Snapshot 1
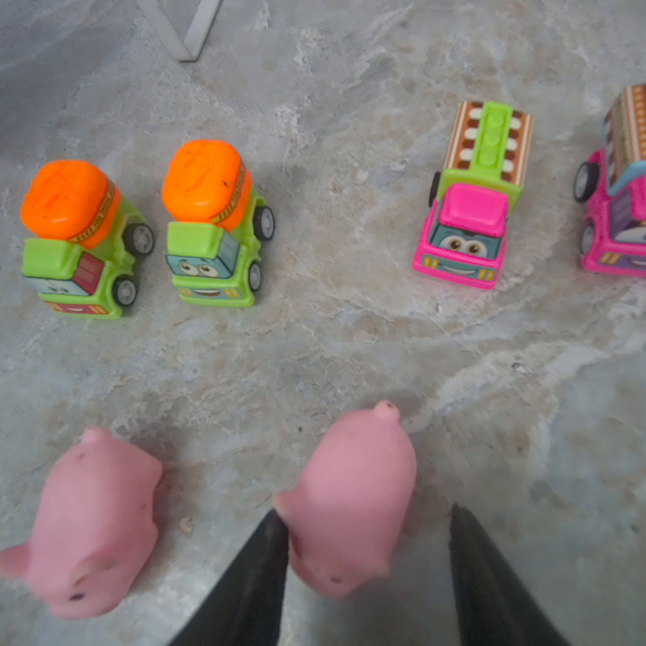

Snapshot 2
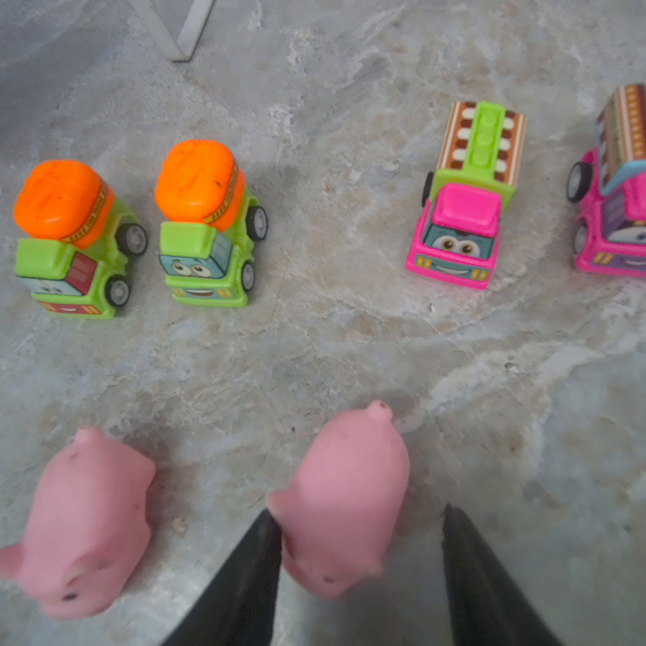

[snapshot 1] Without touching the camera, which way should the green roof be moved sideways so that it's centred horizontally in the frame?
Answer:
Right.
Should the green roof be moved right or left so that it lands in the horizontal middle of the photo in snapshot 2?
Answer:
Right.
